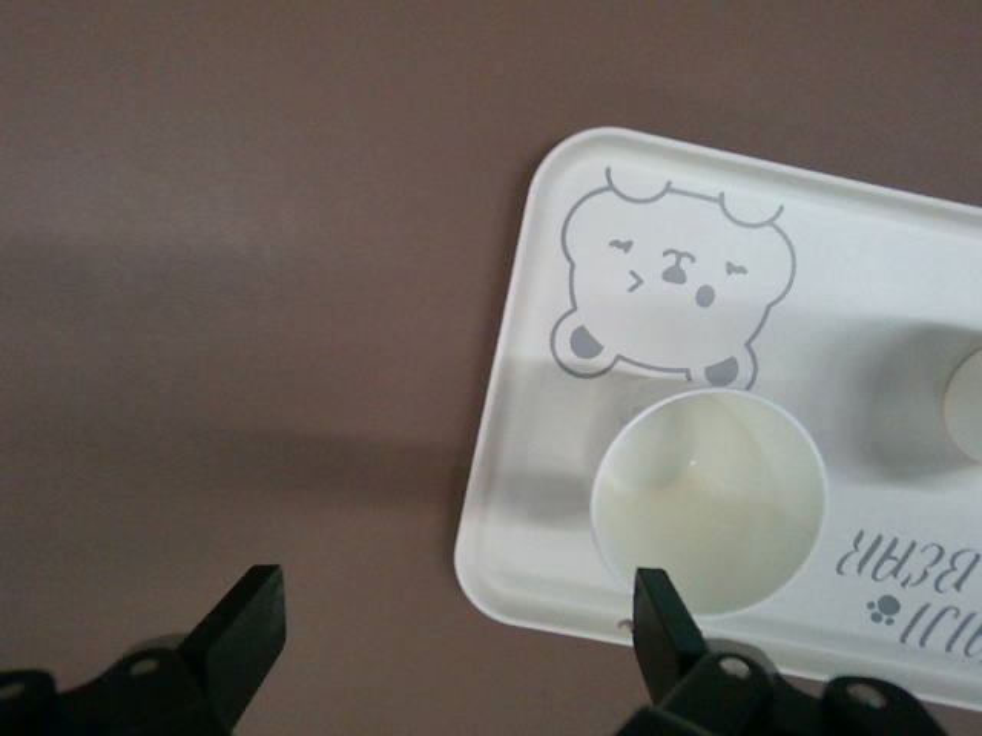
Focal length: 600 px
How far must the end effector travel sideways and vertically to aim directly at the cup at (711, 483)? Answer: right by 10.7 centimetres, then up by 0.4 centimetres
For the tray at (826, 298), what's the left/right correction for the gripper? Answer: right by 15.6 centimetres
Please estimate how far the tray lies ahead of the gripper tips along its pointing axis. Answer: 10.5 centimetres
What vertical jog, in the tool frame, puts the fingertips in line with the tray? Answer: up by 8.7 centimetres
